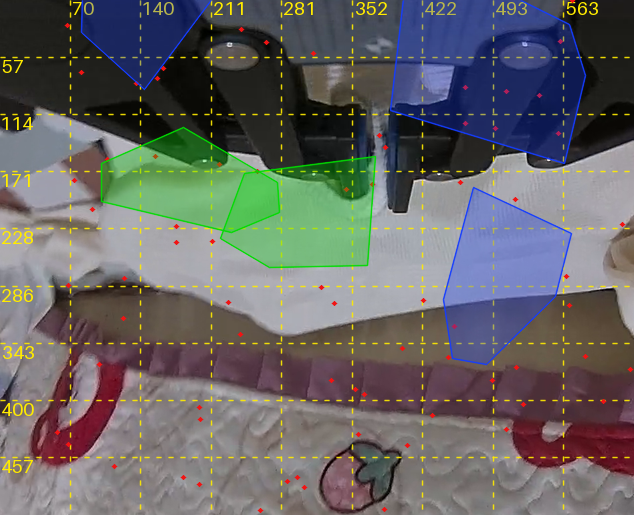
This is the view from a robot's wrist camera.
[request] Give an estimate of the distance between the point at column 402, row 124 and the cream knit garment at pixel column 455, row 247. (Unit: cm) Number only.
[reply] 26.7
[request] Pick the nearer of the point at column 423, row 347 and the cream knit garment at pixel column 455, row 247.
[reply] cream knit garment at pixel column 455, row 247
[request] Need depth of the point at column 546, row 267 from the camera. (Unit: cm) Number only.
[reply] 36.3
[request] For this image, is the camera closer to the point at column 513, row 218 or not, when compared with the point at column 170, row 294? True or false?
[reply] true
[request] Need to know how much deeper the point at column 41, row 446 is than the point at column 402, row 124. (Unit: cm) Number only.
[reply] 50.9
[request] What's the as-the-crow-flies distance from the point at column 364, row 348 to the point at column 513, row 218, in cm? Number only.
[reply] 22.4
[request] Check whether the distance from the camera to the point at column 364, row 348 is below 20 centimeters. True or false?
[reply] false
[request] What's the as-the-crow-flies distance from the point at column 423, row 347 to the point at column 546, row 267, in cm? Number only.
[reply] 14.9
